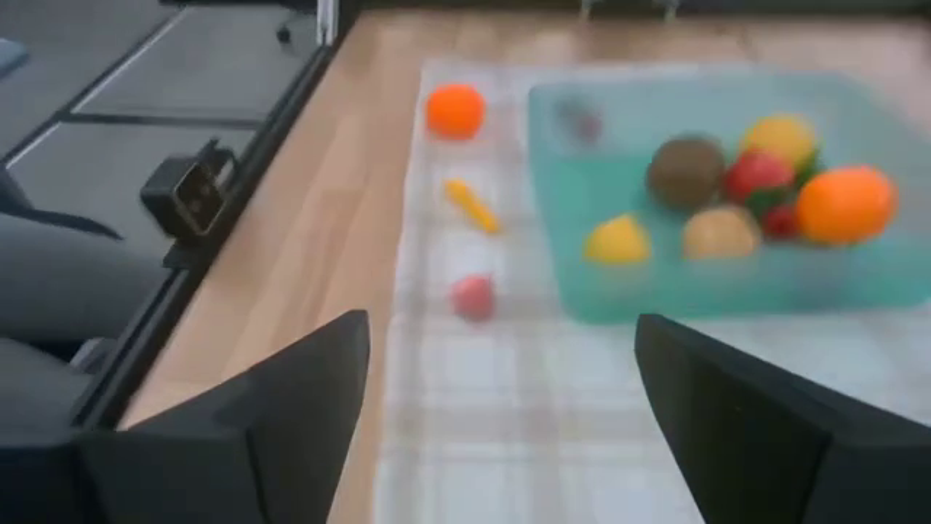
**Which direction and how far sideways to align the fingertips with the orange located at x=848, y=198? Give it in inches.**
right 9.4

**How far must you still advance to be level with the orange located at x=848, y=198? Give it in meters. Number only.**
0.202

